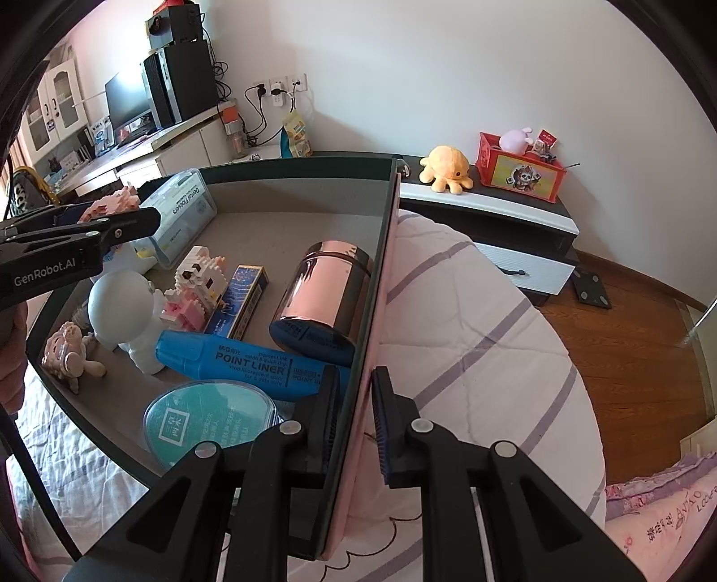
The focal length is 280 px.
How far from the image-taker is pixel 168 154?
2.362 ft

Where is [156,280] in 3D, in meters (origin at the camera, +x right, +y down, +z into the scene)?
(-0.175, -0.024, 0.200)

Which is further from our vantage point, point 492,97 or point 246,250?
point 492,97

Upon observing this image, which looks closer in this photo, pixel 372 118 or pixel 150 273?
pixel 150 273

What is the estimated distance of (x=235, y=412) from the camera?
0.322ft

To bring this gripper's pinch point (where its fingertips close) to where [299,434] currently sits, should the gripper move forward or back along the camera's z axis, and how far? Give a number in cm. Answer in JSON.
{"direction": "back", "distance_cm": 5.6}

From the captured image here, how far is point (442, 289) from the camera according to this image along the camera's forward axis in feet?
0.582

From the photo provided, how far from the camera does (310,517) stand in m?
0.100

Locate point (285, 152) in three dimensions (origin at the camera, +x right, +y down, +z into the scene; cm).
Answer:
(-27.4, -62.8, 97.4)

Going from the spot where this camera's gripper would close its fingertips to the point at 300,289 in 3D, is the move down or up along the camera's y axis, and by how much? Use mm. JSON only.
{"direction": "up", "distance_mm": 45}

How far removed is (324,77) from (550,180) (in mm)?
980

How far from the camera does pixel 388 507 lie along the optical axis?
0.338 feet

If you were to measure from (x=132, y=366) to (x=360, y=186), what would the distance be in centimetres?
22.5

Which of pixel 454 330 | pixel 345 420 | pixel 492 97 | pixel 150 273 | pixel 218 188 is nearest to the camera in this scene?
pixel 345 420

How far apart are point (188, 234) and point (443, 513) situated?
10.65 inches

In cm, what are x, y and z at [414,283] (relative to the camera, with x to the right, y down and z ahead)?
(4.1, -1.6, 18.2)

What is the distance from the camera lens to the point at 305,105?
95.4cm

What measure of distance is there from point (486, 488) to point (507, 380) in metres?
0.092

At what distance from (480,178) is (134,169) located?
1344 mm

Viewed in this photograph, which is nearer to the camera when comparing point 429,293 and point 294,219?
point 429,293

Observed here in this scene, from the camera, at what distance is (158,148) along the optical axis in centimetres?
68.8

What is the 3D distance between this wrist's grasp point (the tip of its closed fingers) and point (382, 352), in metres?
0.031

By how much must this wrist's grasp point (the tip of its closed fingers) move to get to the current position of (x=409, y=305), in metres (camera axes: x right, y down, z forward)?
(0.035, -0.038, 0.042)

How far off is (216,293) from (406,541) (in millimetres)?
172

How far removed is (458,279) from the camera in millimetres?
182

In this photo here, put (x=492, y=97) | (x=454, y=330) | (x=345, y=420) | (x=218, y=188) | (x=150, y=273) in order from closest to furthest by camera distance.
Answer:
1. (x=345, y=420)
2. (x=454, y=330)
3. (x=150, y=273)
4. (x=218, y=188)
5. (x=492, y=97)

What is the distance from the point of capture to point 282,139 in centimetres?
92.6
